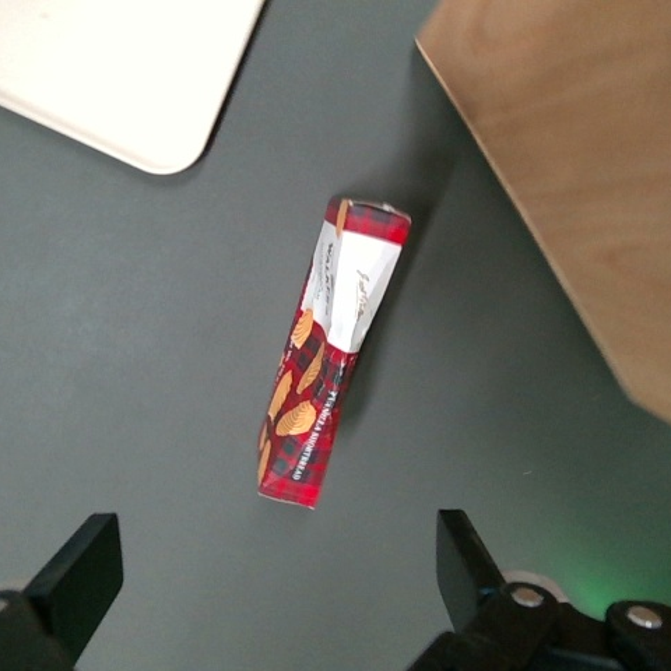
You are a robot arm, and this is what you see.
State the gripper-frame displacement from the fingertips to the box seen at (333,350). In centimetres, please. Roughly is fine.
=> Relative to the gripper's fingertips, the box is positioned 3 centimetres right, 2 centimetres up and 19 centimetres forward.
